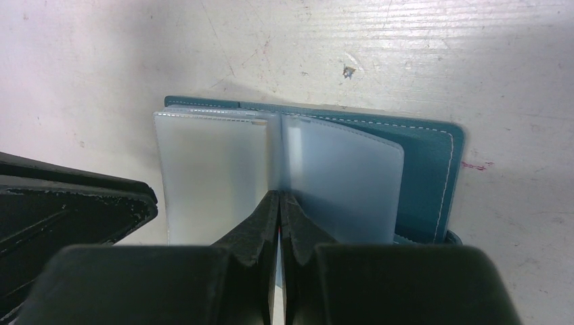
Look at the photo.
Query: How much distance lies between the spot at (x=185, y=209) and the spot at (x=530, y=296), point to point? Report lengths in centimeters. Use a full sentence.
Result: The estimated distance from the spot at (x=530, y=296) to the spot at (x=185, y=209) is 16.3 centimetres.
Query: Is the spot at (x=403, y=217) more in the foreground than the spot at (x=244, y=47)? Reply YES or NO.
Result: YES.
Query: Say whether the spot at (x=530, y=296) sits closer to the lens than the spot at (x=195, y=240) does. Reply YES or NO.
Result: YES.
Query: Distance of the spot at (x=394, y=183) from the lens? Report lengths in centimeters. Use a full sentence.
Result: The spot at (x=394, y=183) has a depth from the camera of 11.7 centimetres.
Query: Tell me the distance from the camera to the spot at (x=185, y=209). Report lengths in centimeters. Use a full sentence.
Result: The distance from the camera to the spot at (x=185, y=209) is 17.1 centimetres.
